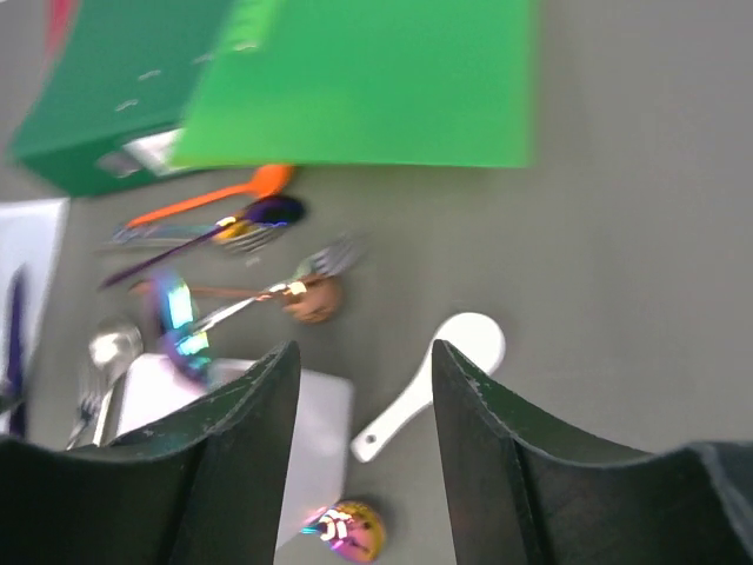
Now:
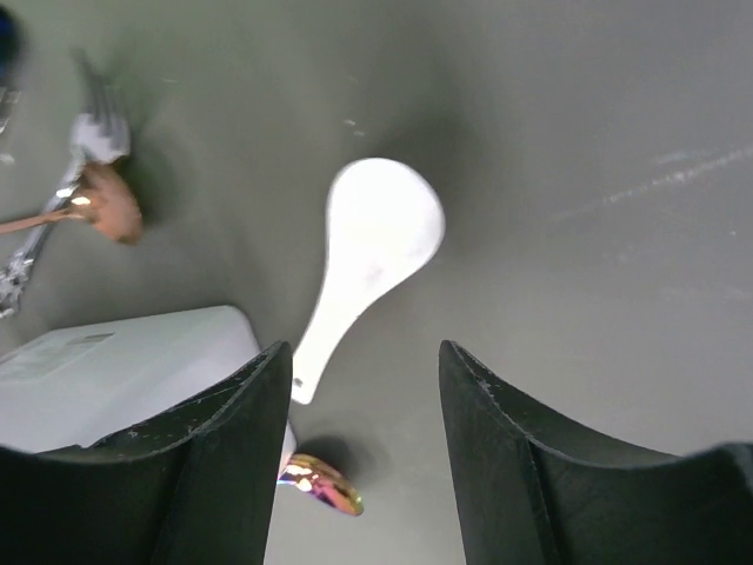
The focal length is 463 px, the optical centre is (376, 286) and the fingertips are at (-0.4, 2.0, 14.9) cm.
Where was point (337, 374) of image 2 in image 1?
[398, 445]
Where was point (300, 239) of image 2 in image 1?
[410, 350]
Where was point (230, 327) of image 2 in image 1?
[338, 393]
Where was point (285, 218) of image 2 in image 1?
[406, 336]
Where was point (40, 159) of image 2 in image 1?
[274, 267]
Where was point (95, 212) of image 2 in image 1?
[297, 299]
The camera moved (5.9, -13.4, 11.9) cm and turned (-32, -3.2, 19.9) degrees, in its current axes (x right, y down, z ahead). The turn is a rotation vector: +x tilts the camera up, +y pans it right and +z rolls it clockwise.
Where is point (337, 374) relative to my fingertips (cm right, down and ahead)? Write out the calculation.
Match in image 1: (398, 445)
Lens distortion: small
Without the rotation = (398, 445) rotated by (32, 3.2, -19.9) degrees = (430, 163)
Disparity in y = 163 - 374 = -211 px
Pixels from centre = 163 - 286 = -123 px
Depth = (focal length * move down - pixels from centre * move ahead) / disparity = (463 * (-13.4) - (-123) * 11.9) / (-211) = (-6204.2 - (-1463.7)) / (-211) = -4740.5 / (-211) = 22.5 cm
Right of the camera = (x - centre x) * depth / focal length = (337 - 376) * 22.5 / 463 = -1.9 cm
Down from the camera = (y - centre y) * depth / focal length = (374 - 286) * 22.5 / 463 = 4.3 cm
Offset = (right, down, depth) - fingertips = (-1.9, 4.3, 22.5) - (-0.4, 2.0, 14.9) = (-1.5, 2.3, 7.6) cm
If I closed now, would that point be between the fingertips? no
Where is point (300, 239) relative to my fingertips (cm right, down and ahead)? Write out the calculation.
Match in image 1: (410, 350)
Lens distortion: small
Without the rotation = (410, 350) rotated by (32, 3.2, -19.9) degrees = (414, 61)
Disparity in y = 61 - 239 = -178 px
Pixels from centre = 61 - 286 = -225 px
Depth = (focal length * move down - pixels from centre * move ahead) / disparity = (463 * (-13.4) - (-225) * 11.9) / (-178) = (-6204.2 - (-2677.5)) / (-178) = -3526.7 / (-178) = 19.8 cm
Right of the camera = (x - centre x) * depth / focal length = (300 - 376) * 19.8 / 463 = -3.3 cm
Down from the camera = (y - centre y) * depth / focal length = (239 - 286) * 19.8 / 463 = -2.0 cm
Offset = (right, down, depth) - fingertips = (-3.3, -2.0, 19.8) - (-0.4, 2.0, 14.9) = (-2.9, -4.0, 4.9) cm
If I closed now, would that point be between the fingertips? no
